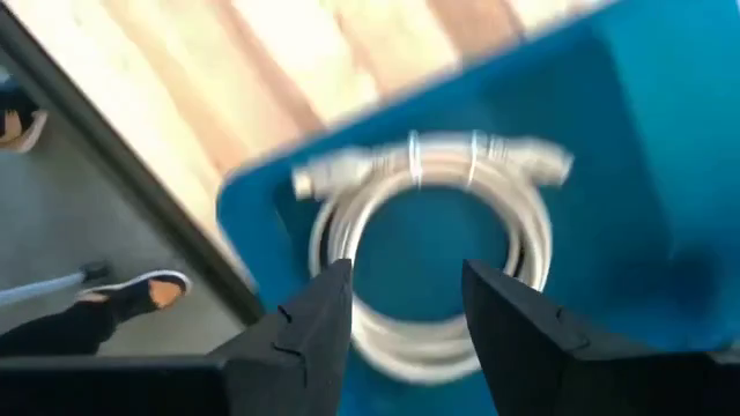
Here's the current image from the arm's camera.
Q1. Length of the straight line joining point [593, 95] and point [30, 392] (millimeters)? Tell me briefly.
A1. The straight-line distance between point [593, 95] and point [30, 392] is 284 mm.

Q2. Which one is deeper in the image, point [254, 143] or point [532, 370]? Tell me briefly.
A2. In this photo, of point [532, 370] and point [254, 143], the more distant one is point [254, 143].

Q3. quick q: point [593, 95] farther from cam than point [30, 392]? Answer yes or no.
A3. Yes

Q4. I want to know how far point [127, 127] is from the camera. [millimeters] Tell me briefly.
A4. Looking through the camera, point [127, 127] is about 213 mm away.

Q5. Compute the depth of point [163, 51] in camera coordinates. [millimeters] Tell me briefly.
A5. The depth of point [163, 51] is 209 mm.

Q6. Tell me how far into the scene point [230, 261] sits, measured from the camera. [millimeters] Tell me briefly.
A6. The range from the camera to point [230, 261] is 232 mm.

